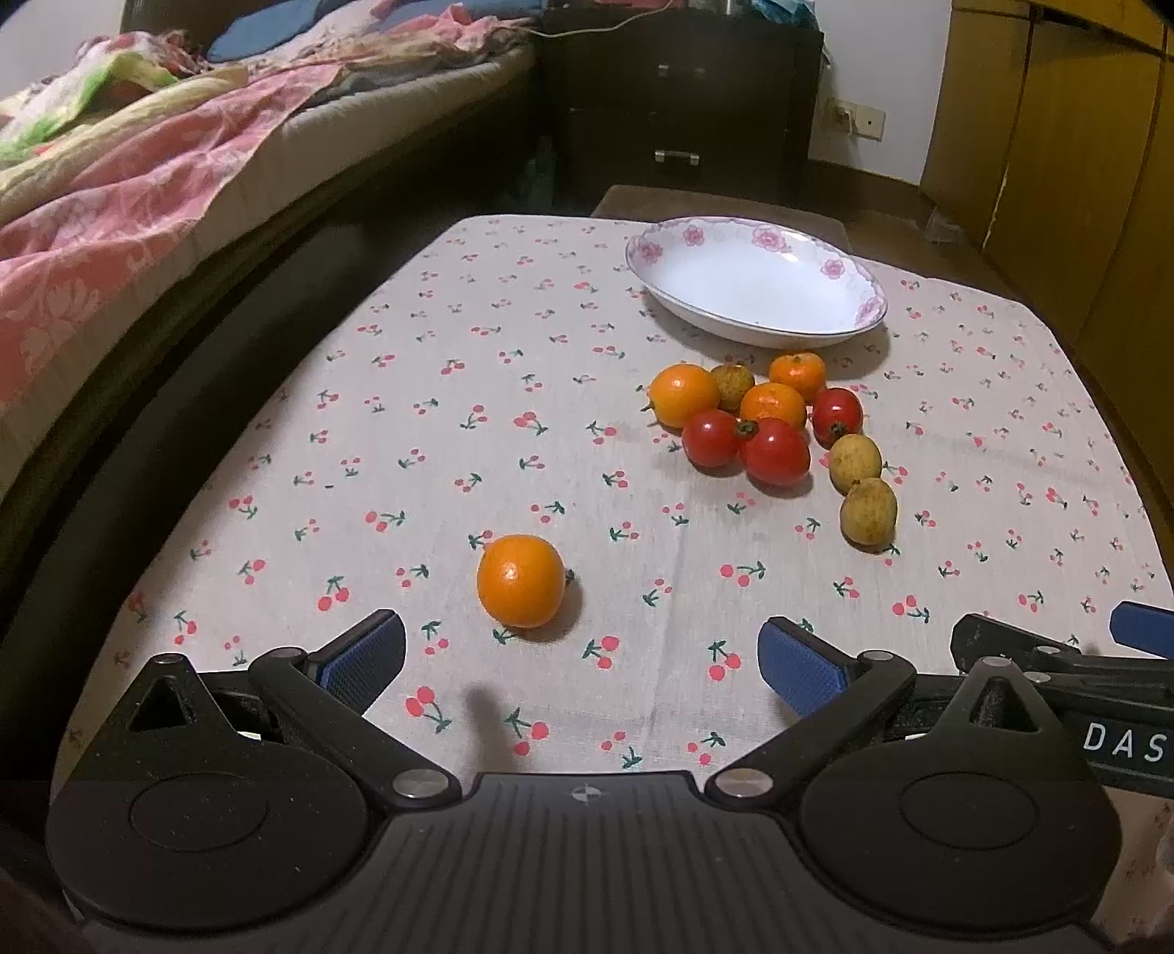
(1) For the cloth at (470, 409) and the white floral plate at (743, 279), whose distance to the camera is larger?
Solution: the white floral plate
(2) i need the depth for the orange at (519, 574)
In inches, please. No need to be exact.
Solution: around 7 inches
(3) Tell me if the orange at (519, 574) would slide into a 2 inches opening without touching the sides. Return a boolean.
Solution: true
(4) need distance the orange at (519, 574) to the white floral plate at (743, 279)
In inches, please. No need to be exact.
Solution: around 12 inches
